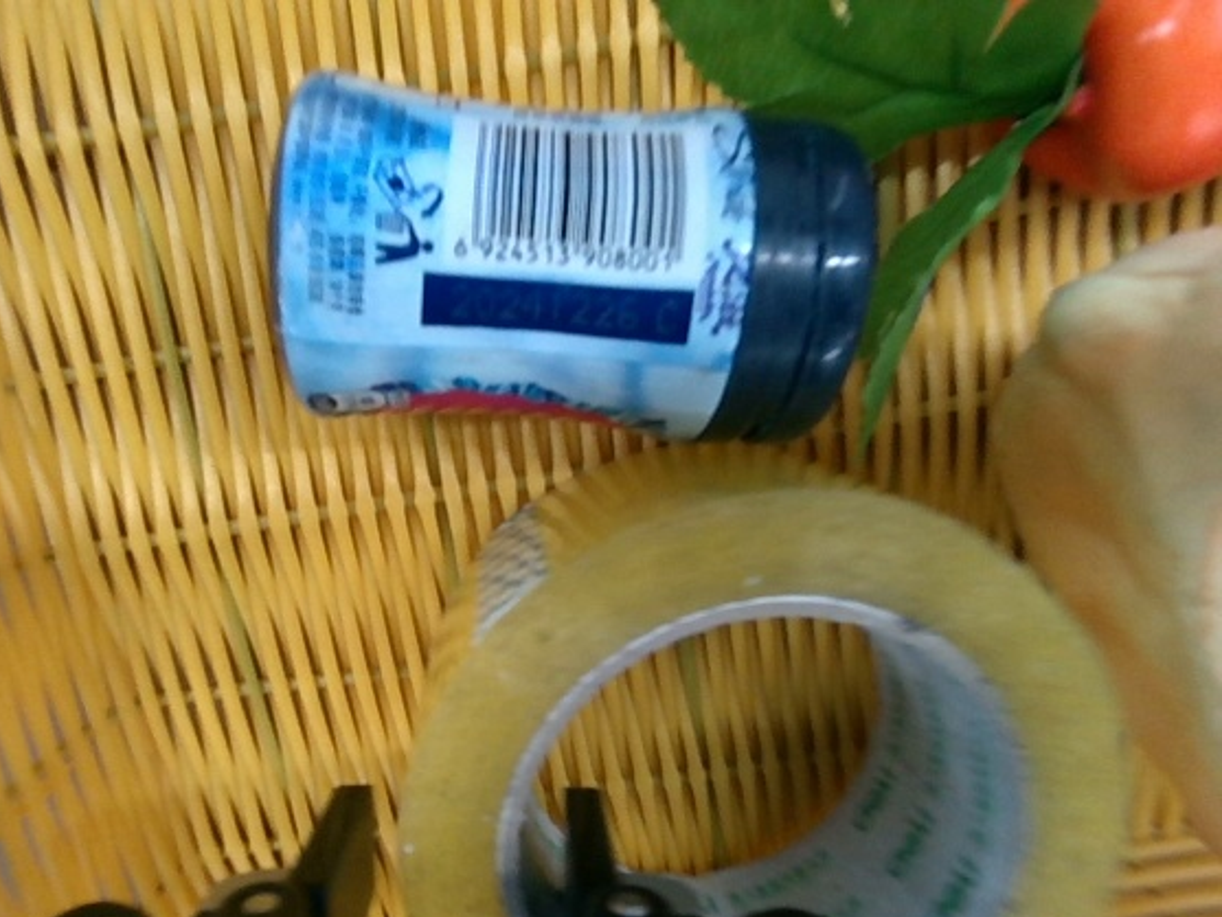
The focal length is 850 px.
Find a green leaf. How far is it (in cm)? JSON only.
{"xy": [874, 66], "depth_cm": 13.1}
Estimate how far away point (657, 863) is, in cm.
18.4
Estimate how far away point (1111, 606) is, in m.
0.138
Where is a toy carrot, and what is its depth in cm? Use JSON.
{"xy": [1157, 88], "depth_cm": 11.6}
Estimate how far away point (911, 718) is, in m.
0.167
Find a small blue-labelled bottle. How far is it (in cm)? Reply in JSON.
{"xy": [562, 253], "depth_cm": 10.7}
